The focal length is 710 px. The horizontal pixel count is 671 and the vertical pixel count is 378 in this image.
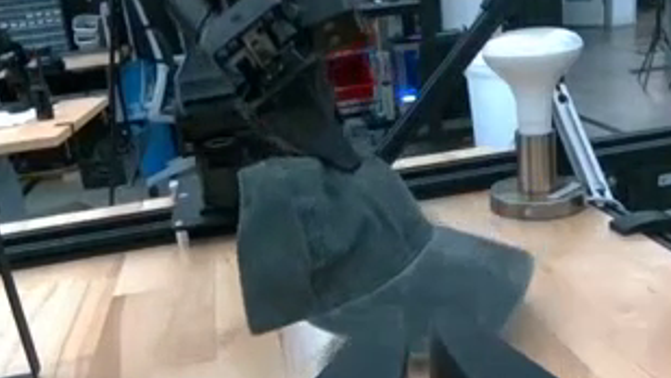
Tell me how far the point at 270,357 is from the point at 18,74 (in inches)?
97.03

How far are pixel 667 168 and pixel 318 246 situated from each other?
0.58 m

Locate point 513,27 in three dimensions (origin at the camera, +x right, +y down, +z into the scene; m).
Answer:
(0.198, -0.179, 0.783)

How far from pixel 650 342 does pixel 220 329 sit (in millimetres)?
312

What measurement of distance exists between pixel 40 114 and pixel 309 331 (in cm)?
206.0

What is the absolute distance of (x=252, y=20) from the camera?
42.8 centimetres

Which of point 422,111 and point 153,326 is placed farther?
point 422,111

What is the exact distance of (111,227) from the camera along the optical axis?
79.0 cm

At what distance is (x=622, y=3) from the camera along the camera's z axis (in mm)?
4388

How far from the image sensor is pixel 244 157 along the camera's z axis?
0.75 m

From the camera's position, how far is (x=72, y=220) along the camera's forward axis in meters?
0.82

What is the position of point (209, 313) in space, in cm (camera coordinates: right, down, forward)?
(-10.3, 10.3, 57.6)

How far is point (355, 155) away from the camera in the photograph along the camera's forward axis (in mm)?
463

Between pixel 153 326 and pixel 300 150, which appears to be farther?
pixel 153 326

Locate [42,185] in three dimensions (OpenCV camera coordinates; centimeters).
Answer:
(-103.2, -0.9, 251.2)

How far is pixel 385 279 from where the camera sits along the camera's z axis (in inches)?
16.93

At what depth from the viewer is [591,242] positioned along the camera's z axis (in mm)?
620

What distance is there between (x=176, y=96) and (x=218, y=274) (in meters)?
0.18

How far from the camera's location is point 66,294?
25.78 inches

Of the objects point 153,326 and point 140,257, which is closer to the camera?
point 153,326

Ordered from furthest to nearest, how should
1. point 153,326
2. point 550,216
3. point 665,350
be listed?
point 550,216 > point 153,326 > point 665,350

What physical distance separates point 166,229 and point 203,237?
1.69 inches

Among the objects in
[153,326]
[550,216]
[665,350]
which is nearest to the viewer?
[665,350]
